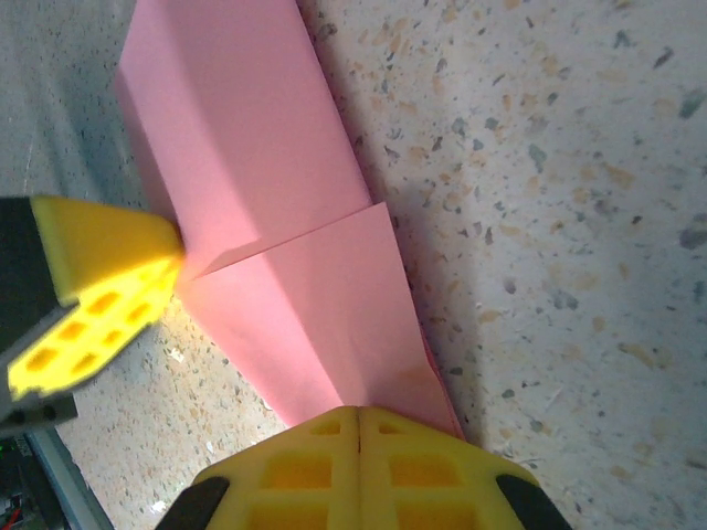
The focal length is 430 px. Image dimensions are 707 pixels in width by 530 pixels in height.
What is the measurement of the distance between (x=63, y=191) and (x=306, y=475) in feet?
0.77

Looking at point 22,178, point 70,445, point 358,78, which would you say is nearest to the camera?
point 358,78

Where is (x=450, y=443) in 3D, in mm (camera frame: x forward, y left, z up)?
(73, -16, -30)

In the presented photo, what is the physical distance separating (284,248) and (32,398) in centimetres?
9.7

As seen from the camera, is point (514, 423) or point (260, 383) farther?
point (260, 383)

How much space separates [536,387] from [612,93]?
0.150ft

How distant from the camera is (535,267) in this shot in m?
0.07

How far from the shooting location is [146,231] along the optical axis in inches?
5.41

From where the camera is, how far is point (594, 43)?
61 millimetres

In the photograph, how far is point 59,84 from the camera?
8.89 inches

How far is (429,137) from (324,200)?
0.03 meters

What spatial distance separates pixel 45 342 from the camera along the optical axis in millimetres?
118

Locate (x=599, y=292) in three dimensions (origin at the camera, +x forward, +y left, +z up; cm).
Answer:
(6.3, -3.6, -0.3)

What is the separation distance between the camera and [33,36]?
0.25 metres

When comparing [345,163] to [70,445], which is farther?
[70,445]

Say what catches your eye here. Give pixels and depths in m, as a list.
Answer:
- paper (254, 144): 0.109 m

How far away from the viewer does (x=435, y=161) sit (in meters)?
0.08

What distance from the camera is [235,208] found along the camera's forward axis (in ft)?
0.38
